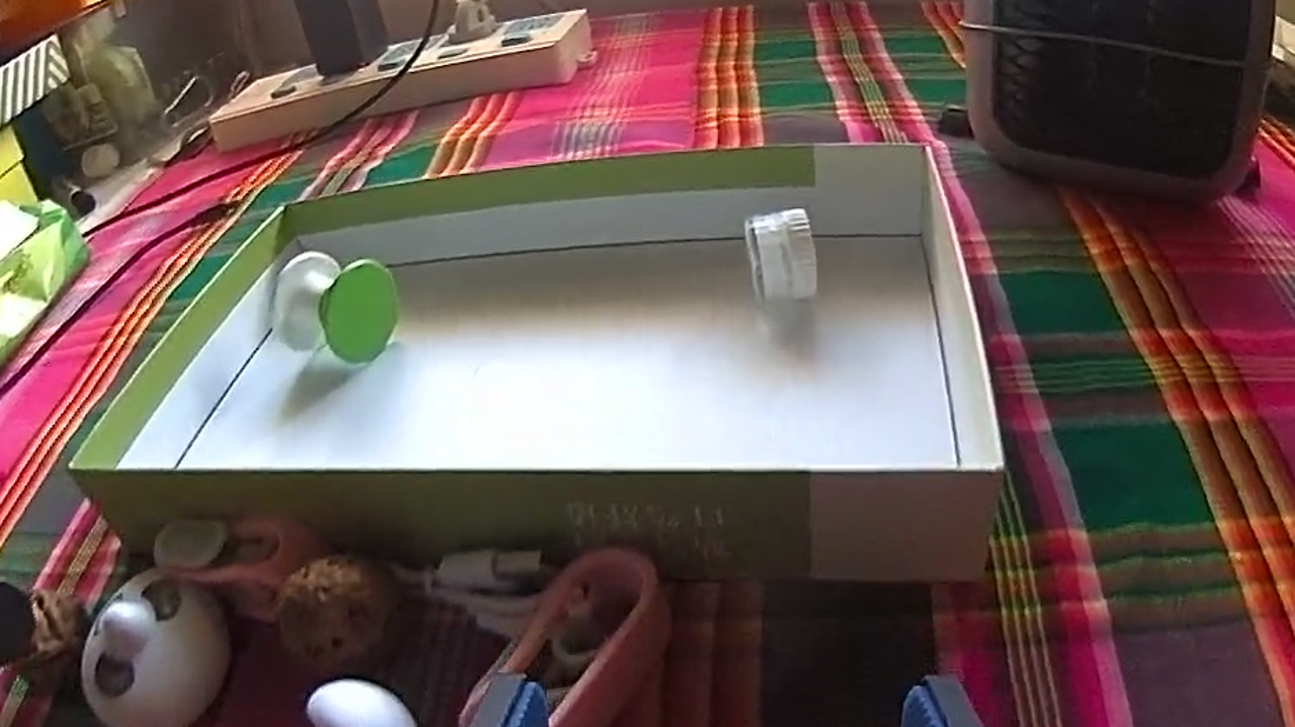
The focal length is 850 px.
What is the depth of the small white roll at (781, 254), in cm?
25.7
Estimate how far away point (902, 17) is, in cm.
47.8
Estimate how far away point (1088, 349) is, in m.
0.230
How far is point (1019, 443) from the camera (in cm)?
20.7
